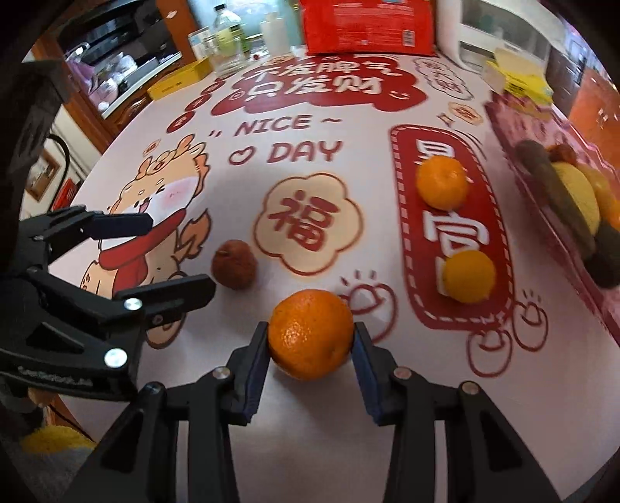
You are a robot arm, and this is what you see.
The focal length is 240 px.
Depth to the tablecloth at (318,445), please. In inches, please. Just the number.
4.3

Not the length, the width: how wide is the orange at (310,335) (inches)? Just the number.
1.6

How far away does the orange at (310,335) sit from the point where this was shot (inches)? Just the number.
3.9

